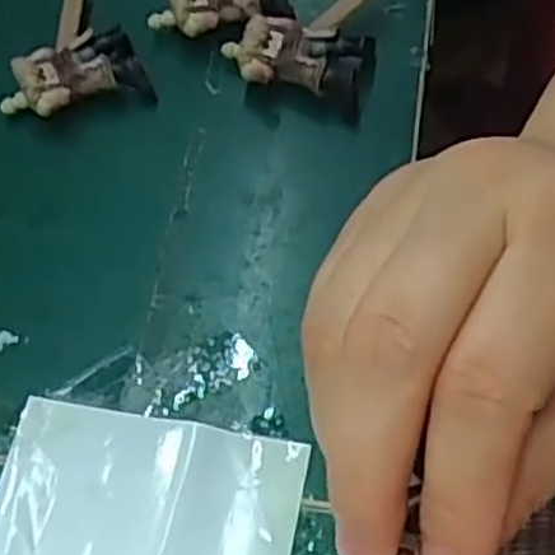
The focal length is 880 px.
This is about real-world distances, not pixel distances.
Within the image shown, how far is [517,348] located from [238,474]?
0.151m

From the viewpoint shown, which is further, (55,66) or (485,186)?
(55,66)

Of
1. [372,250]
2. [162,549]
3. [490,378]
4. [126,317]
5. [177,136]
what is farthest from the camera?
[177,136]

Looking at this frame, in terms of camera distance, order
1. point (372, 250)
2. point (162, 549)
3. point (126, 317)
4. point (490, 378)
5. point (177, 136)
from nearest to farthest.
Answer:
point (490, 378), point (372, 250), point (162, 549), point (126, 317), point (177, 136)

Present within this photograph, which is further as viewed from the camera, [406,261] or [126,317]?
[126,317]

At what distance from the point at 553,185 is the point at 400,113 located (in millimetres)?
195

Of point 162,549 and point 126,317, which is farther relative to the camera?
point 126,317

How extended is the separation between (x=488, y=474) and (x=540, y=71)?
940 mm

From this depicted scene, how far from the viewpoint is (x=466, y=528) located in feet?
0.540

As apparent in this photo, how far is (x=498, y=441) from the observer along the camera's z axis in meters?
0.159

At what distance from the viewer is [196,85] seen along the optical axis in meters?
0.373

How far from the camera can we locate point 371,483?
168mm

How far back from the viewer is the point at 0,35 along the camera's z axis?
0.387m

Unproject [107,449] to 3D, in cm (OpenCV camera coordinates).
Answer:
(-5.7, 5.8, 29.8)

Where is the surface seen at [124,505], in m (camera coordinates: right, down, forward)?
(-0.050, 0.074, 0.288)

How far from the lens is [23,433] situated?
11.83 inches

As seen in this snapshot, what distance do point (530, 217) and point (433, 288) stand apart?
1.00 inches

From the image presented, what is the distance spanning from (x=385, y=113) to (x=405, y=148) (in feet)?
0.056

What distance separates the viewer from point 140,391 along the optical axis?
30.7 centimetres

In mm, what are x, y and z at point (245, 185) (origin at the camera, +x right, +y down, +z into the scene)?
(-13, -36, 347)

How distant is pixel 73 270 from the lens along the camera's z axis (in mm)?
334

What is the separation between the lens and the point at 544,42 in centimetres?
97.0

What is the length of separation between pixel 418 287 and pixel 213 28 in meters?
0.237
